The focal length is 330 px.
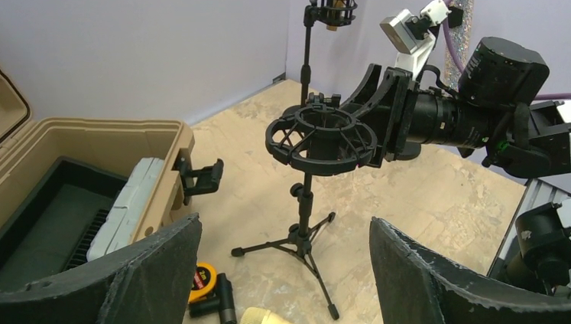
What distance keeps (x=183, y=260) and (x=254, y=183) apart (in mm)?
562

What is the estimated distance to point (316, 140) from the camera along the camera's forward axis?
265 millimetres

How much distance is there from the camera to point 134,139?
1.794 feet

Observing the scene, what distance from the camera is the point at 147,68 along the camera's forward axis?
27.91 inches

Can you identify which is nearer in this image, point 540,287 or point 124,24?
point 540,287

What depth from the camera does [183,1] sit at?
70.1 centimetres

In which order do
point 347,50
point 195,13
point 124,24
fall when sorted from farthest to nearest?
1. point 347,50
2. point 195,13
3. point 124,24

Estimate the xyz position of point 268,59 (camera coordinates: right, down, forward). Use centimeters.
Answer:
(-4.8, -30.3, 98.4)

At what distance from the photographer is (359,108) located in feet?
1.109

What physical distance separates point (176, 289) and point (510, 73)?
340mm

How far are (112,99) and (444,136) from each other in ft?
2.064

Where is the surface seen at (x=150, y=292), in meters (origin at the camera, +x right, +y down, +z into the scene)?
(-0.039, 0.038, 0.096)

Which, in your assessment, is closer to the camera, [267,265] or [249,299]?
[249,299]

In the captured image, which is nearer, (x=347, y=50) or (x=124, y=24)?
(x=124, y=24)

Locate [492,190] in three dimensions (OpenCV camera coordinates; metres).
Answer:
(0.450, 0.061, 0.683)

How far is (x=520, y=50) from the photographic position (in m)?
0.313

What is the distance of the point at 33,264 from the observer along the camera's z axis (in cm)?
45.6

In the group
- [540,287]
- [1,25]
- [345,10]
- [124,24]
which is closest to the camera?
[540,287]

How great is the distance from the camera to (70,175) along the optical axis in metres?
0.550

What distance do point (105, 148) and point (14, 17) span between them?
0.744 ft

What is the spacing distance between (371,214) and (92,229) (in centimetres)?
46.7

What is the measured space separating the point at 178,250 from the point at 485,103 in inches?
13.32

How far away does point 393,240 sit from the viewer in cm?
10.9
